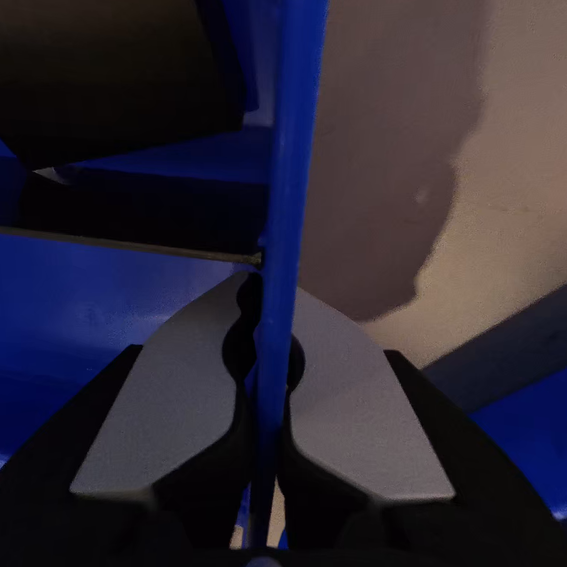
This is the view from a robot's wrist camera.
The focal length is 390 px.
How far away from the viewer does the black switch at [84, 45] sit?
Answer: About 10.7 centimeters.
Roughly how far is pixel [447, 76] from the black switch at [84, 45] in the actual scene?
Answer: About 16.8 centimeters.
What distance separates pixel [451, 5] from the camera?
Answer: About 19.4 centimeters.
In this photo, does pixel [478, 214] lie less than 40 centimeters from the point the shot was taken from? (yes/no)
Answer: Yes.
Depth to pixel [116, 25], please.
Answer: About 10.3 centimeters.
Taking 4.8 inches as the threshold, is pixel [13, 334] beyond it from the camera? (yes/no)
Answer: Yes.
